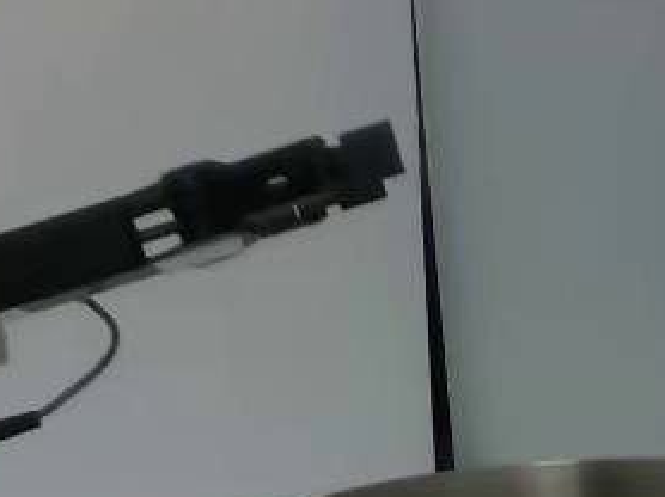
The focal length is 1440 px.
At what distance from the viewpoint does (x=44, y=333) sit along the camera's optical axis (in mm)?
885

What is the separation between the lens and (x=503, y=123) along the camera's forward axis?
3.110 feet

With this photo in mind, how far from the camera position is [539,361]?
939mm

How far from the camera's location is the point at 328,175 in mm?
554

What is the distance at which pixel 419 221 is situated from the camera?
1020 mm

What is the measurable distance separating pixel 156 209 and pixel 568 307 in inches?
16.85

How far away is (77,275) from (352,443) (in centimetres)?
48.4

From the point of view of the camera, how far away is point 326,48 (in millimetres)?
978

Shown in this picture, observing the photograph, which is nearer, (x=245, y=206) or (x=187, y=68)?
(x=245, y=206)

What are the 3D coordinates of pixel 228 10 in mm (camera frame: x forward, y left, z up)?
(943, 66, 150)

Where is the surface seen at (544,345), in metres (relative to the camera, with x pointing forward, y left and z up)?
(0.934, -0.137, -0.063)

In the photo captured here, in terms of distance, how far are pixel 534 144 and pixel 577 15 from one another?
8.7cm

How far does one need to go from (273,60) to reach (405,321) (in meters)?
0.202

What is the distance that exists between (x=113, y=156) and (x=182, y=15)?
101mm

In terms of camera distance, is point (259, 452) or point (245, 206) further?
point (259, 452)

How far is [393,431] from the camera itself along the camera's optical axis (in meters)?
1.011

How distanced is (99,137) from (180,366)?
6.02 inches

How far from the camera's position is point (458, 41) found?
98.4 cm

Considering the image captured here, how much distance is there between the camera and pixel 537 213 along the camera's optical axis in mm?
926

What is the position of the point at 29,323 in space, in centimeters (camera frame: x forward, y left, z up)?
(88.1, 18.3, -4.6)
